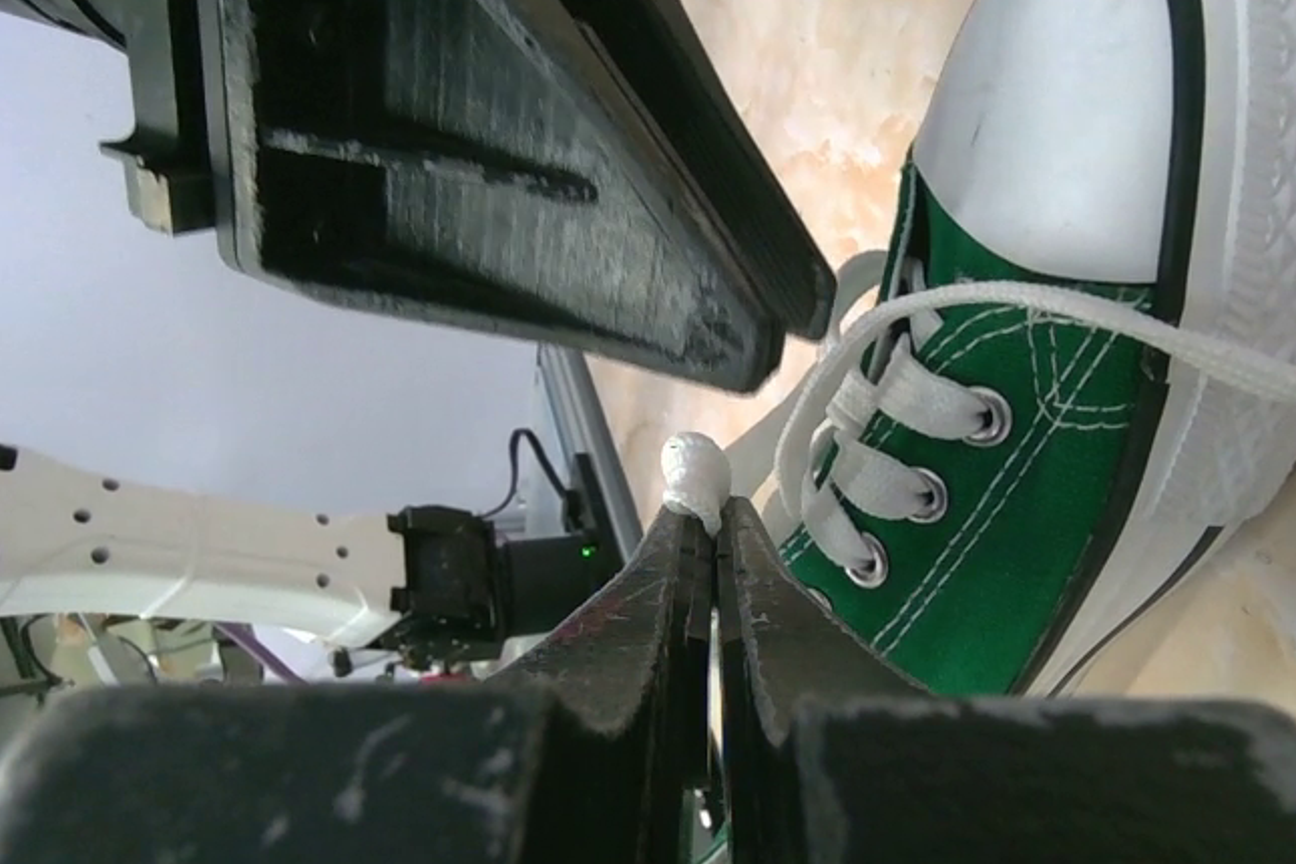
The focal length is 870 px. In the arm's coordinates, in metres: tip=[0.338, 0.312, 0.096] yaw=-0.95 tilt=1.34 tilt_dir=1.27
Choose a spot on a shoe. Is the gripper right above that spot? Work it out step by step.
Shoe: pixel (1146, 171)
Going straight down, the gripper lands at: (804, 509)
Gap right in the picture: about 0.056 m
Gap up in the picture: about 0.049 m
Picture right, in the arm's axes = (cos(yaw), sin(yaw)) = (cos(-0.95), sin(-0.95)) = (0.582, -0.813)
Picture up, in the arm's axes = (-sin(yaw), cos(yaw)) = (0.813, 0.582)
Move = gap right * picture right + gap up * picture up = 0.056 * (0.582, -0.813) + 0.049 * (0.813, 0.582) = (0.072, -0.017) m
New position = tip + move = (0.338, 0.312) + (0.072, -0.017) = (0.410, 0.295) m
Distance to move = sqrt(0.072^2 + (-0.017)^2) = 0.074 m
Lined up (within 0.02 m)? 0.074 >= 0.02, so no
